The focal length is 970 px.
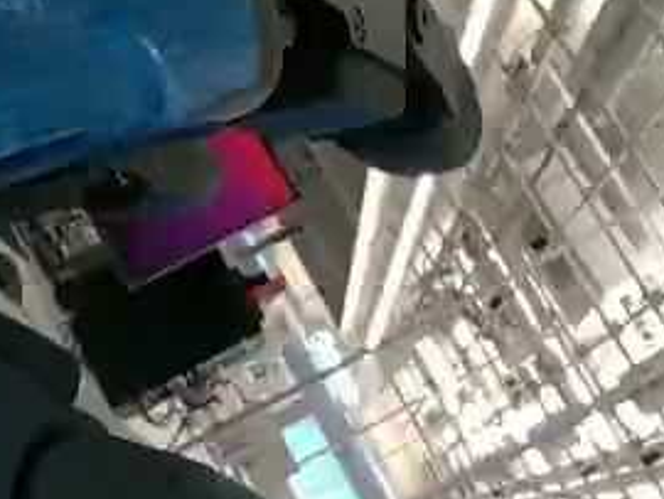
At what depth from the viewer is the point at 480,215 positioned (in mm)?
6108

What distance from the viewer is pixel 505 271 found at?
6.02 meters

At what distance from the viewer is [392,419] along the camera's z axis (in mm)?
5528

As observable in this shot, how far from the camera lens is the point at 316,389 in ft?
16.79

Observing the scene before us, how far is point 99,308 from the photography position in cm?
179.7

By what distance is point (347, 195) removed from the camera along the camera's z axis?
547.3cm

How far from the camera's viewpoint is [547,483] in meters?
5.86
